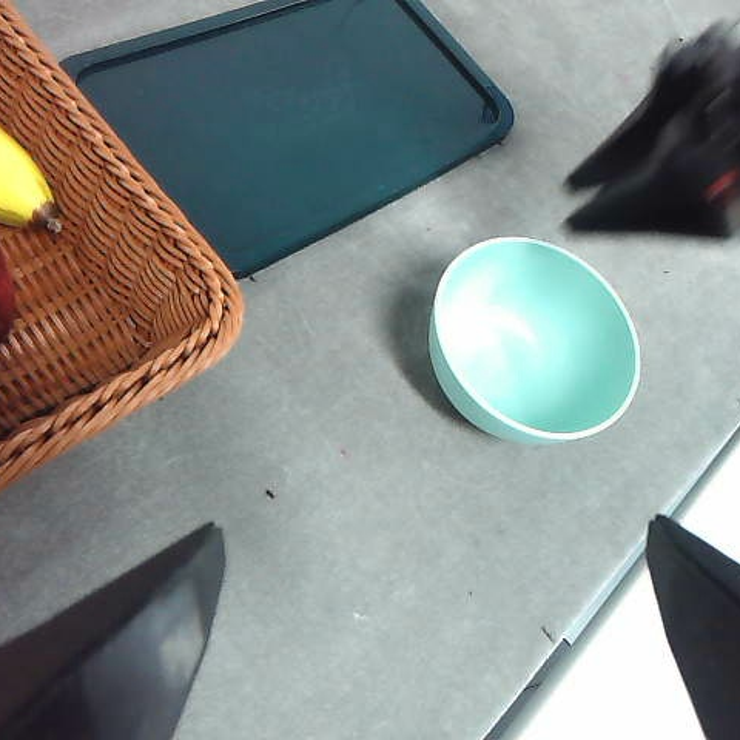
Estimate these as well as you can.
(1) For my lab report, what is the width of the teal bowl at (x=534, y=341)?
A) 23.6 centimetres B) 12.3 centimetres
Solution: B
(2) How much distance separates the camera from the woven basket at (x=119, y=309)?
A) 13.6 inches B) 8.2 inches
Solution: A
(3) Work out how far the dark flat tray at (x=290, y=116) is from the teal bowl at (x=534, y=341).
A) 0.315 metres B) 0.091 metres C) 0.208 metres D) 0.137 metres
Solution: C
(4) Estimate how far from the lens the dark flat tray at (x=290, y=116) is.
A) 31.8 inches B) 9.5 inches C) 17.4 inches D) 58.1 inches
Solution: C
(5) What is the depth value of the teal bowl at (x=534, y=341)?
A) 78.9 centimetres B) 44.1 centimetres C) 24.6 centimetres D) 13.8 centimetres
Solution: B
